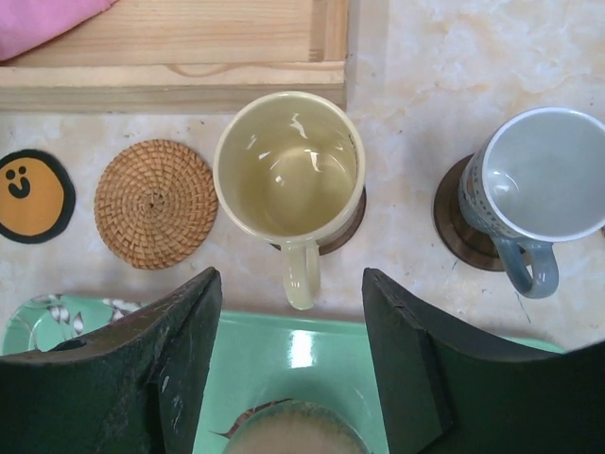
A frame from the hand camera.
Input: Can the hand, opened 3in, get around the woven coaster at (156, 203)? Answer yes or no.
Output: no
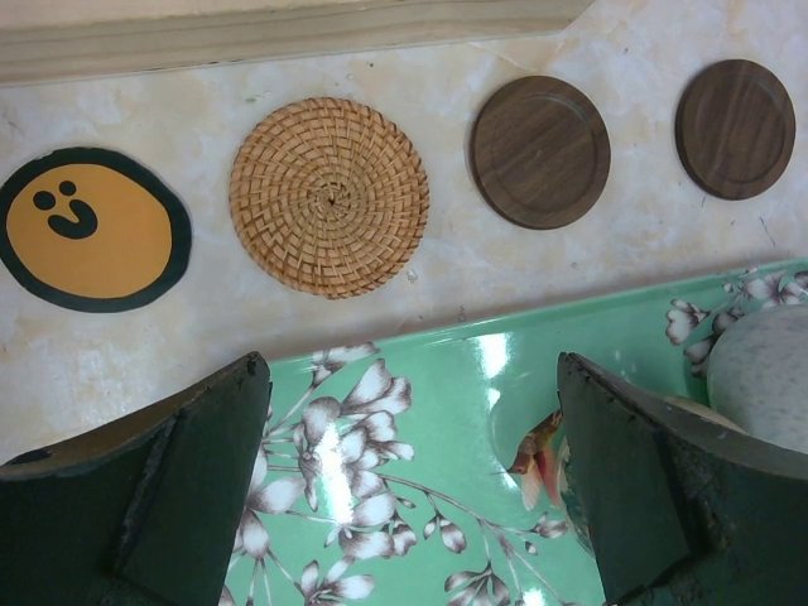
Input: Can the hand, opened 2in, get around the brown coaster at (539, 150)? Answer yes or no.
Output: no
